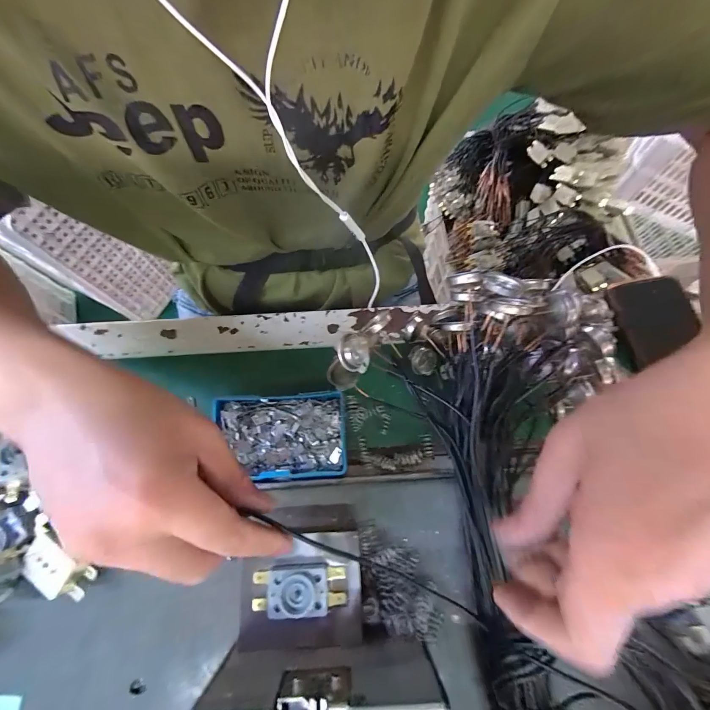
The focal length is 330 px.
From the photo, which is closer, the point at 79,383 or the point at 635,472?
the point at 635,472

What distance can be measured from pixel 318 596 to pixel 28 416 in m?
0.19

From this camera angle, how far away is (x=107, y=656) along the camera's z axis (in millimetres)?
235

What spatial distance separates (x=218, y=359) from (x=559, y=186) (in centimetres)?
69.2

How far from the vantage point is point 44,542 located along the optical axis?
0.765ft

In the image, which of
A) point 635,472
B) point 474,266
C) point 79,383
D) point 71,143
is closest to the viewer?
point 635,472

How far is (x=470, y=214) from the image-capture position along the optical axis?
764 mm

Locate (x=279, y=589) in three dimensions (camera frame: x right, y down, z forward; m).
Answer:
(-0.048, 0.150, 0.214)

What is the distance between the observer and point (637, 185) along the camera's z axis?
794 mm

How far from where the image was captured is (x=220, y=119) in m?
0.20

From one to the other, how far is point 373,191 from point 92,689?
1.317 feet

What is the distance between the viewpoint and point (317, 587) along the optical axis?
215 millimetres

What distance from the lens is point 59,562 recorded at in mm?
227

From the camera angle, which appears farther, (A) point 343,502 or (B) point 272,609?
(A) point 343,502

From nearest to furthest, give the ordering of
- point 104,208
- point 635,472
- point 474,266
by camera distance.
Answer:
1. point 635,472
2. point 104,208
3. point 474,266

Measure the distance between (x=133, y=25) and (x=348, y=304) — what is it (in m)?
0.26

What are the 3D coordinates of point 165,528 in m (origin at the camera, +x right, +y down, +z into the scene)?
(-0.081, 0.074, 0.142)

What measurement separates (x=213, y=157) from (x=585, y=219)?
0.66 m

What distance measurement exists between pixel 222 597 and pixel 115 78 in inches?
13.06

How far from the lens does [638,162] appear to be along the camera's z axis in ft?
2.50

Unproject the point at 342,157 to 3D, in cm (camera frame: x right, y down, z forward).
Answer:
(-0.8, -13.1, 22.2)

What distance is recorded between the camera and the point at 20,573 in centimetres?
22.8

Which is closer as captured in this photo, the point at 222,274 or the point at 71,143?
the point at 71,143
